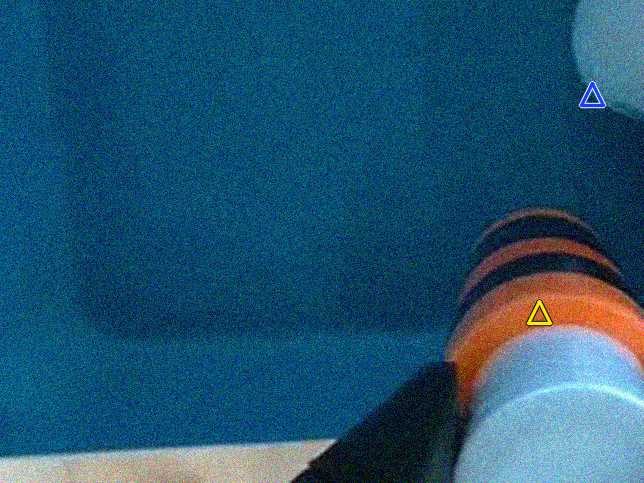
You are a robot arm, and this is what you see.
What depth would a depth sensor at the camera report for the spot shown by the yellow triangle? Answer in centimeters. 10.4
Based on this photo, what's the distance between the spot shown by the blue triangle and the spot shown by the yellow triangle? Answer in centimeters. 15.3
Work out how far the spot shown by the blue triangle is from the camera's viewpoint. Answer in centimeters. 23.7
